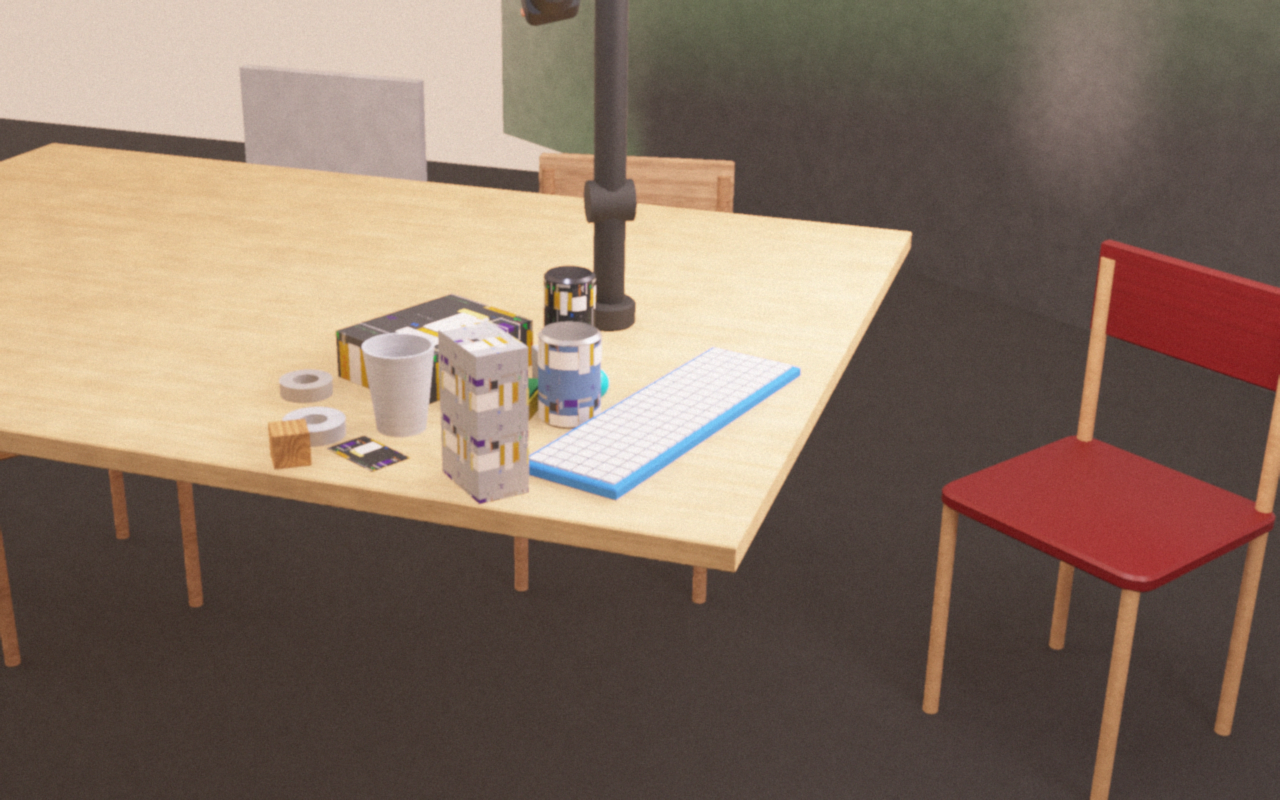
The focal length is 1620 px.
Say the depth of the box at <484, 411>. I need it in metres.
I'd estimate 1.67 m.

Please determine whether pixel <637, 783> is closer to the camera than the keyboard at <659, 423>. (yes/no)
No

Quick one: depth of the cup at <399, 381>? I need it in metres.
It's 1.83 m away.

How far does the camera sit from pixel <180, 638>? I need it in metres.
Close to 3.24 m.

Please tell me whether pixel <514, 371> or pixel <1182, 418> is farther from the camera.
My answer is pixel <1182, 418>.

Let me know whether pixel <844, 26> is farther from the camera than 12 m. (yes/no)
No

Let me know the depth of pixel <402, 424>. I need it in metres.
Looks like 1.85 m.

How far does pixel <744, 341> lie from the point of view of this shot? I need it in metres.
Roughly 2.18 m from the viewpoint.

